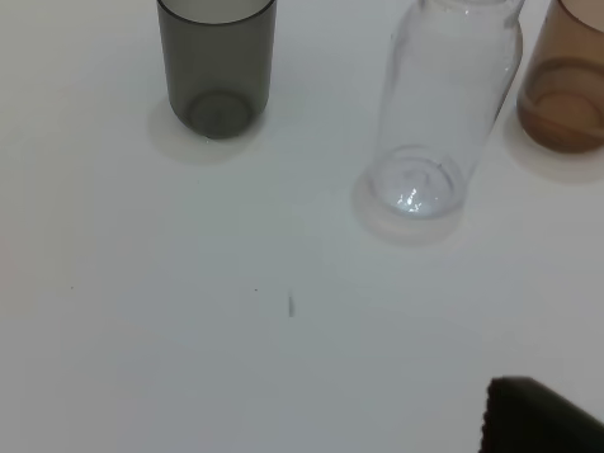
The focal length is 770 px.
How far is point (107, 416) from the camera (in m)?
0.370
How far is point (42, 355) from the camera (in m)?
0.392
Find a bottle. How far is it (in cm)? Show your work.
Location: (456, 53)
Endpoints: (392, 46), (506, 93)
Size in the image = sqrt((506 - 392)**2 + (93 - 46)**2) = 123 px
Physical size ~ 5.8 cm
Distance = focal length * physical size / size in the image = 770 * 5.8 / 123 = 36.3 cm
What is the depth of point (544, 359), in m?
0.380
